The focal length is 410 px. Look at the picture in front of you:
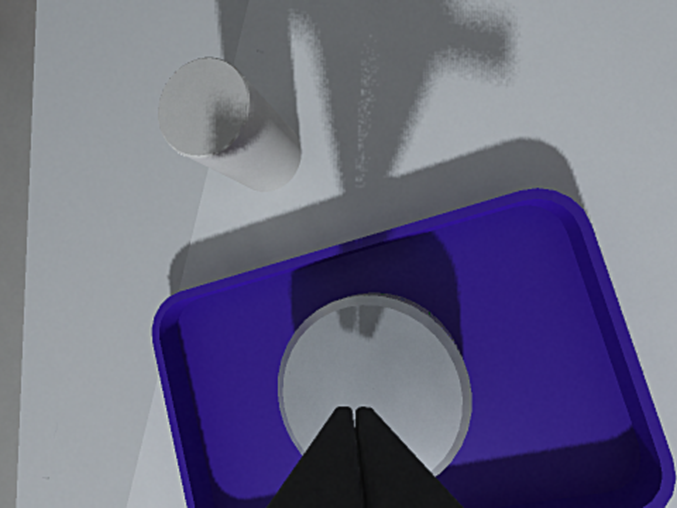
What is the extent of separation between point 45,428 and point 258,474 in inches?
5.81

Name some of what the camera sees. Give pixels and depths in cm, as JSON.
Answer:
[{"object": "can", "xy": [378, 373], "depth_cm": 17.3}, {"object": "tray", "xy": [508, 332], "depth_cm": 19.6}]

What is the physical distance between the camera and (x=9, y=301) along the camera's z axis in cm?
131.4

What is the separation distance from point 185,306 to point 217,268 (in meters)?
0.029

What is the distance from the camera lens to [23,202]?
52.10 inches

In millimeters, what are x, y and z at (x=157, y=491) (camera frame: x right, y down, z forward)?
(-106, 139, 234)

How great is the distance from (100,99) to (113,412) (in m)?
0.198

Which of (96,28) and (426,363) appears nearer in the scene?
(426,363)

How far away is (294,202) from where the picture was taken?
0.225 meters

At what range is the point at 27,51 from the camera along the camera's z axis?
53.28 inches

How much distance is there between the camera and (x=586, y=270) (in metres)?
0.184

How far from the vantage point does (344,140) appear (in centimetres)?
22.1

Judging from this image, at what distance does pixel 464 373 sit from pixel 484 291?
47 millimetres

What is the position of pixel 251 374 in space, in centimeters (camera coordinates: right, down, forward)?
(-4.8, 6.6, 22.2)

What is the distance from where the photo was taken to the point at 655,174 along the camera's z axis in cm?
19.0

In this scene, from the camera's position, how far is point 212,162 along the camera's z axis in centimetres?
17.0
